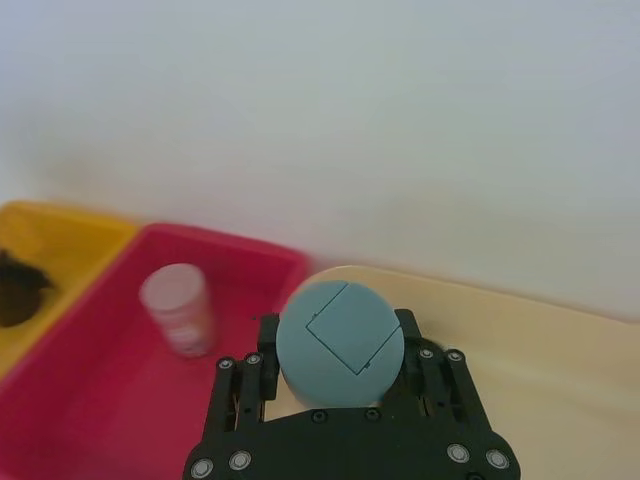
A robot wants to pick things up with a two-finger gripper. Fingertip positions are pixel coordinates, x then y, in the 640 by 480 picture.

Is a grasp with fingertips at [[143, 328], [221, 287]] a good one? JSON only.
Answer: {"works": true}

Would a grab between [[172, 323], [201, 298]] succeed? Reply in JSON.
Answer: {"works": false, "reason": "too_narrow"}

